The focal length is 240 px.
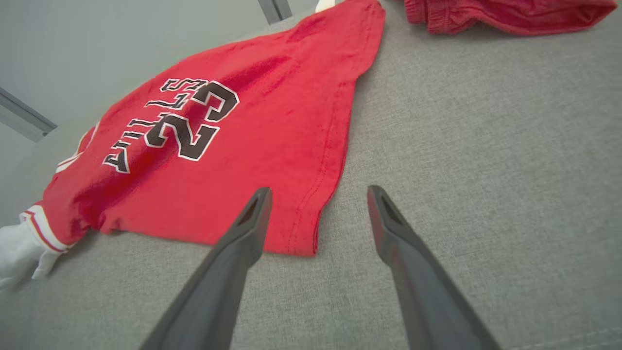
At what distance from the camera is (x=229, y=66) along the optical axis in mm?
292

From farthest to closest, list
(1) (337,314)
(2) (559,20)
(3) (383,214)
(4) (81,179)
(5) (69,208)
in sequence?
(4) (81,179), (5) (69,208), (2) (559,20), (1) (337,314), (3) (383,214)

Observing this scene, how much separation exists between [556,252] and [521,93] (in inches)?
4.46

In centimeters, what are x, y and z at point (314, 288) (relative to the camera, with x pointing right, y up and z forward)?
(0.3, -7.5, 15.6)

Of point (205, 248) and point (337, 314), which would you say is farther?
point (205, 248)

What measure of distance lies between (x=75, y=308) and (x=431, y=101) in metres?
0.36

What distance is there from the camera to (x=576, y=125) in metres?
0.15

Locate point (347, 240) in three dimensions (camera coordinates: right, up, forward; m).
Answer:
(0.025, -0.045, 0.161)

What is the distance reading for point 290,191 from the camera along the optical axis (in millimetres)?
182

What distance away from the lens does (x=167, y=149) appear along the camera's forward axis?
0.821 ft

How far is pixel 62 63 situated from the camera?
29.21 inches

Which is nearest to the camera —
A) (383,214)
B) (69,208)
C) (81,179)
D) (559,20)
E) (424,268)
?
(424,268)

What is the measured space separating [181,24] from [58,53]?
1.407 feet

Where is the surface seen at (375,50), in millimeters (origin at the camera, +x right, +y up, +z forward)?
(63, 119, 229)

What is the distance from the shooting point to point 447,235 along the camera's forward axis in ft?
0.48

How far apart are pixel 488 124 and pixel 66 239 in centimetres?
37.5

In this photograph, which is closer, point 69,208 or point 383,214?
point 383,214

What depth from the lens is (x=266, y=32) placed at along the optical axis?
0.37 m

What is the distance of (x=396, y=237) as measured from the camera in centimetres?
8.0

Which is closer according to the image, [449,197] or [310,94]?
[449,197]

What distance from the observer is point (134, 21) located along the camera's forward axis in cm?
67.6

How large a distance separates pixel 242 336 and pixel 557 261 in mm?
192

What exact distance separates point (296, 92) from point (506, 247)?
0.20 metres
